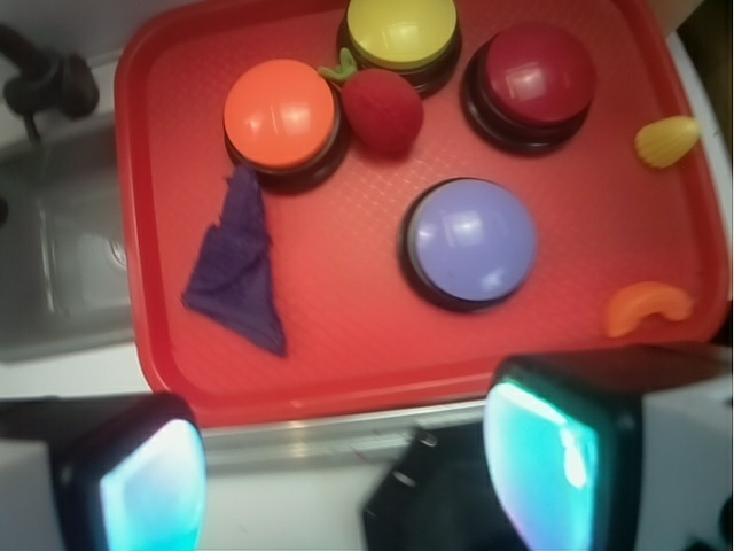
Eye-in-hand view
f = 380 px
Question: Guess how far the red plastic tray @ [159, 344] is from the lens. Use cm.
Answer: 25.3 cm

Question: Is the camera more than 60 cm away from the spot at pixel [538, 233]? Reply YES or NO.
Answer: NO

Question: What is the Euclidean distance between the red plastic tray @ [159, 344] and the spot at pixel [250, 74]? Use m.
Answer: 0.191 m

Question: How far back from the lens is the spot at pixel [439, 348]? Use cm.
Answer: 24.7 cm

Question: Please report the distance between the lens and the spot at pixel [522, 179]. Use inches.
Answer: 10.0 in

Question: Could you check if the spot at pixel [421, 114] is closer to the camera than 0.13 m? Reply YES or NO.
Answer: NO

